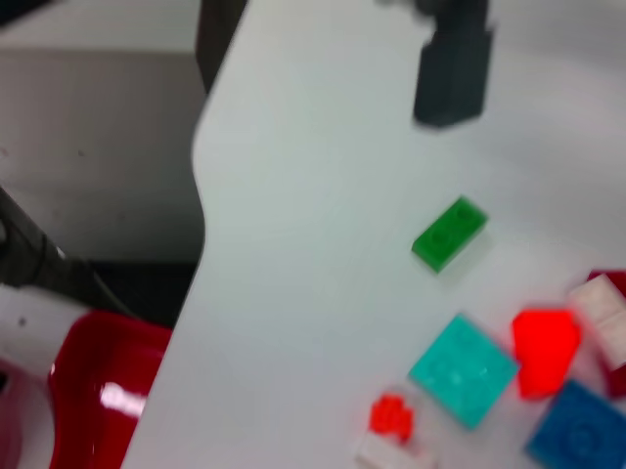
**Question:** Q: distance between the surface at (29, 240) and the surface at (263, 351) in cm?
**Answer:** 90.6 cm

**Question:** For the surface at (24, 385) and the surface at (300, 106), which is farther from the camera?
**Answer:** The surface at (24, 385)

**Question:** I need to know: is the surface at (263, 351) nearer the camera than the surface at (333, 103) is? Answer yes or no.
**Answer:** Yes

**Question:** What is the depth value of the surface at (134, 253) in cm?
**Answer:** 102.3 cm

**Question:** Report the depth value at the surface at (422, 173). In cm, please.
**Answer:** 27.5 cm

**Question:** What is the distance between the camera and the surface at (29, 240) in cm?
**Answer:** 101.8 cm

**Question:** I'd like to know the distance between the surface at (300, 106) and the surface at (24, 385). In cm, please.
**Answer:** 49.1 cm

